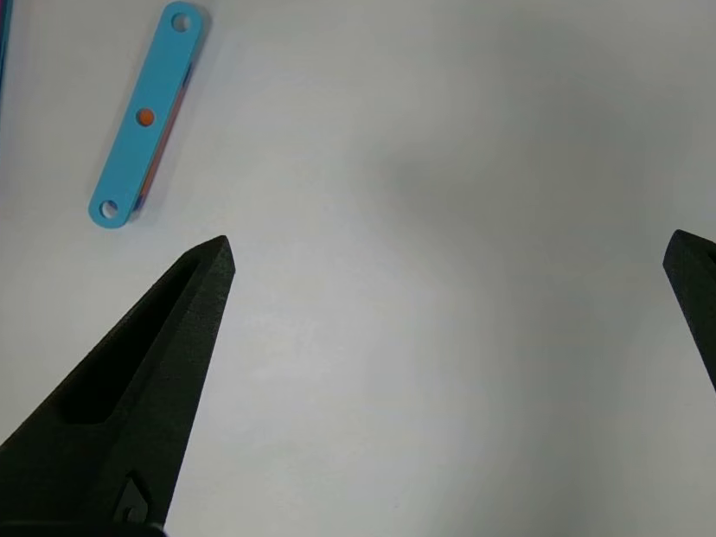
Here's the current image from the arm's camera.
Input: What's the camera depth reading for the surface at <351, 16>? Roughly is fine. Spell it out.
Output: Twenty-nine centimetres
Input: Looking at this photo, what's the depth of the surface at <62, 165>? Roughly is fine. Spell it out.
Output: Thirty-one centimetres
Input: How much distance separates the camera from the surface at <621, 3>? Roughly is fine. Spell it out.
Output: Twenty-nine centimetres
Input: Taking depth into account, what's the distance between the surface at <374, 101> and the surface at <62, 165>? Roughly is fine. Spell it out.
Output: Seventeen centimetres
Input: i need the depth for the surface at <440, 132>
Roughly is fine. Spell it out.
Output: Thirty centimetres
Input: I need the actual distance from the surface at <664, 438> to the surface at <440, 132>, not the on-screen one. Roughly is fine. Spell it out.
Output: Twenty-one centimetres
Input: Could you estimate how far the surface at <374, 101> is from the camera? Roughly is fine. Spell it out.
Output: Thirty centimetres
